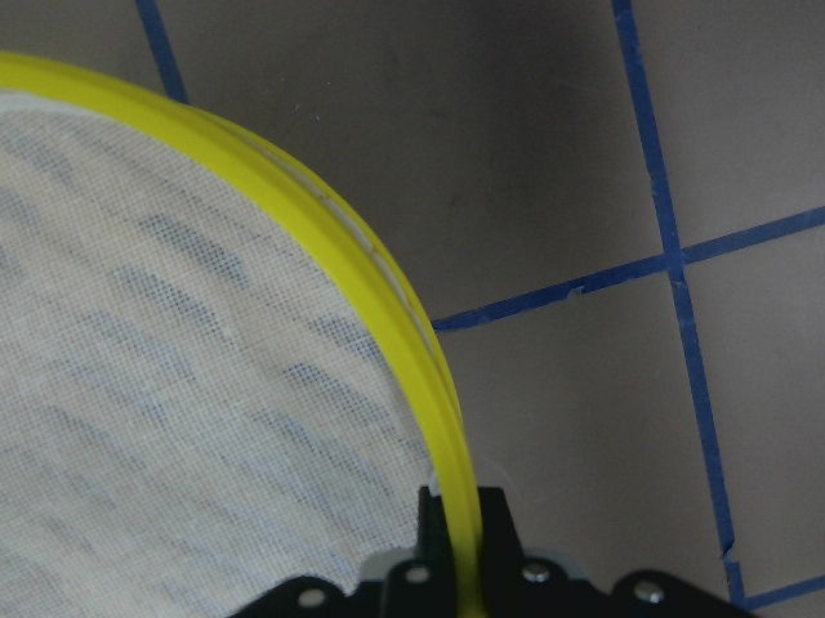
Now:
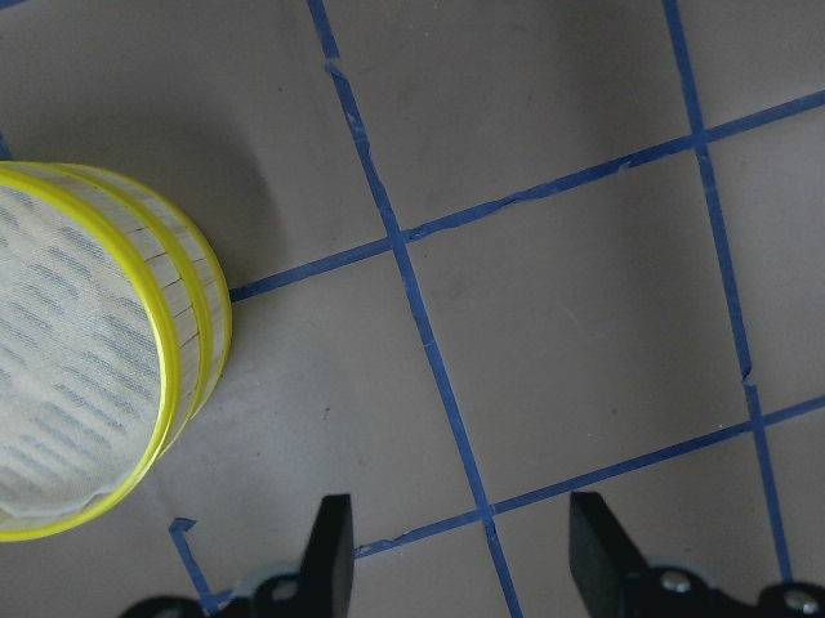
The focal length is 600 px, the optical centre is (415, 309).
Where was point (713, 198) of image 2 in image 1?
[690, 334]
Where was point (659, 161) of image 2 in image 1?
[621, 286]
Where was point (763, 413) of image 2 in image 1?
[747, 596]
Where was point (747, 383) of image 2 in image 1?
[728, 559]
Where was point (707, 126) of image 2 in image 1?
[684, 244]
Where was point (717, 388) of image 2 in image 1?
[689, 564]
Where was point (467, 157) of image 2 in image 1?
hidden
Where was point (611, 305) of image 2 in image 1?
[556, 462]
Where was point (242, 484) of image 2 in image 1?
out of view
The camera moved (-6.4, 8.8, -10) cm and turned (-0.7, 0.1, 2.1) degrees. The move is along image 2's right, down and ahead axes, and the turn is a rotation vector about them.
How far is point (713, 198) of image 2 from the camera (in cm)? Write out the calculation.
Same point in image 1: (690, 334)
Lens distortion: small
Without the rotation = (690, 334) rotated by (0.7, -0.1, -2.1) degrees = (689, 317)
Parallax in y = 317 - 198 = 119 px
Pixels from centre = 317 - 309 = 8 px
Depth = (focal length · move down - pixels from centre · move ahead) / parallax = (600 · 8.8 - 8 · (-10)) / 119 = (5280 - (-80)) / 119 = 5360 / 119 = 45.0 cm
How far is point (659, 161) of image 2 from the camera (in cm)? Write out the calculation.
Same point in image 1: (621, 286)
Lens distortion: small
Without the rotation = (621, 286) rotated by (0.7, -0.1, -2.1) degrees = (619, 271)
Parallax in y = 271 - 161 = 110 px
Pixels from centre = 271 - 309 = -38 px
Depth = (focal length · move down - pixels from centre · move ahead) / parallax = (600 · 8.8 - (-38) · (-10)) / 110 = (5280 - 380) / 110 = 4900 / 110 = 44.5 cm
